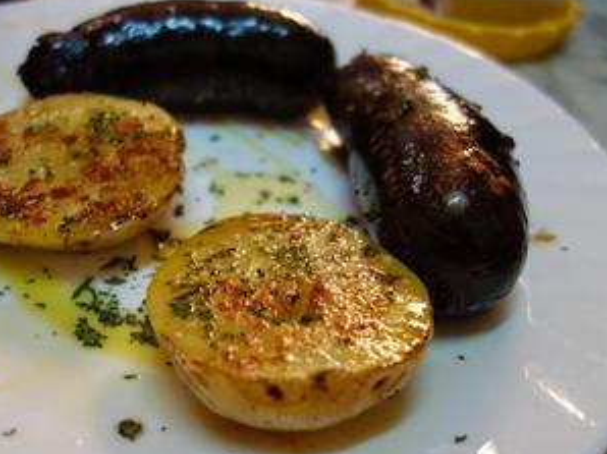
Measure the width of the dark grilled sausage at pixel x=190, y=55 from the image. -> 1.4in
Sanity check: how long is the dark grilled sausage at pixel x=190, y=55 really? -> 4.1in
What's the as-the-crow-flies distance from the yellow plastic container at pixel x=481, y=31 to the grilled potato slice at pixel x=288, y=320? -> 7.7in
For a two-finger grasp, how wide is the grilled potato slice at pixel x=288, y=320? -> 2.3in
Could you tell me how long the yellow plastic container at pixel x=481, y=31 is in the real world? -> 3.3in
